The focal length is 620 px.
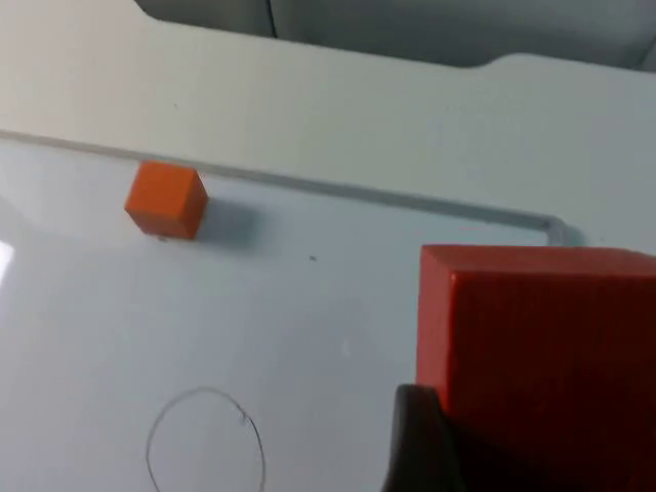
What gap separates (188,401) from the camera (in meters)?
0.518

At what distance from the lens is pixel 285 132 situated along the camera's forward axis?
0.618m

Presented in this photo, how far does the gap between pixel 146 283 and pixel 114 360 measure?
0.072 meters

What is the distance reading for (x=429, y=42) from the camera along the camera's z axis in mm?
692

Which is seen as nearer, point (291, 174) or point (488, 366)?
point (488, 366)

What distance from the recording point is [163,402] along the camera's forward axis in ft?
1.700

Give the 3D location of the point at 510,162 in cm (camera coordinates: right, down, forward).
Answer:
(17.5, -9.7, 59.7)

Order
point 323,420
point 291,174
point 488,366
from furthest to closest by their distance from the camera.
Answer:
point 291,174 > point 323,420 > point 488,366

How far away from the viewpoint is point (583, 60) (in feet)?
2.194

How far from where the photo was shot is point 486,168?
1.953ft

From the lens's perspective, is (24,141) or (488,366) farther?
(24,141)

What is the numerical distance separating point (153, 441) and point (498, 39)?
523mm

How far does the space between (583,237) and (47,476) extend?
496 mm

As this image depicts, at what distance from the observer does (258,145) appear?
0.614m

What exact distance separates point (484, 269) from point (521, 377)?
1.8cm

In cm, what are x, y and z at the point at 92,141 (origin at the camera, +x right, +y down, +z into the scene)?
(-23.0, -12.1, 62.0)

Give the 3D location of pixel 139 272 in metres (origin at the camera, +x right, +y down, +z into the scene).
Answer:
(-0.168, 0.007, 0.563)

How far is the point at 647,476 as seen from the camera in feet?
0.334

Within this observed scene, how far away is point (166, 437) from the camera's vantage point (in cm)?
50.8

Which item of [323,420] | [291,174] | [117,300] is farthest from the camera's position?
[291,174]

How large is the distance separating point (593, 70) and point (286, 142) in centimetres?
31.7

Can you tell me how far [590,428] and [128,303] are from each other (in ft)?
1.644

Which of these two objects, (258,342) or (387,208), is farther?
(387,208)
